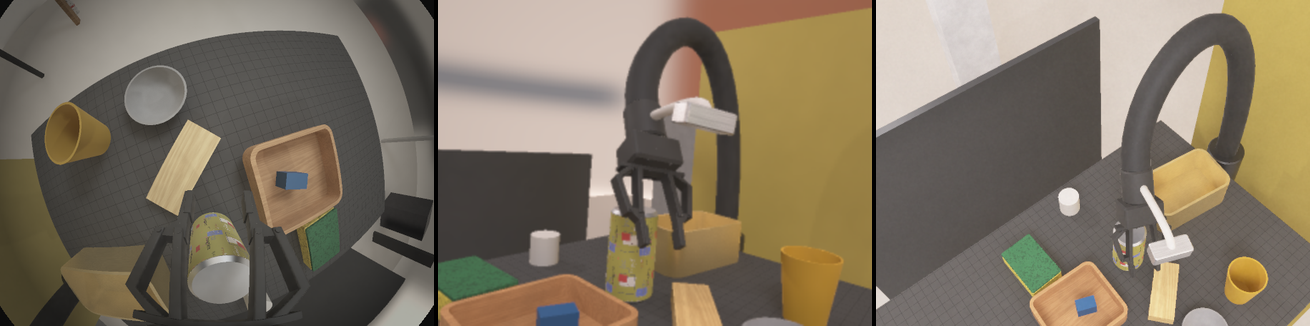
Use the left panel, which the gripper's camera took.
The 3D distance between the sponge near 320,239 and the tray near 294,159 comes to fifteen centimetres.
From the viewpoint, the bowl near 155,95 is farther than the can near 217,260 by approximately ten centimetres.
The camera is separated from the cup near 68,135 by sixteen centimetres.
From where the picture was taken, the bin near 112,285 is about twenty-two centimetres away.
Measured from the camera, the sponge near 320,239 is twenty-two centimetres away.
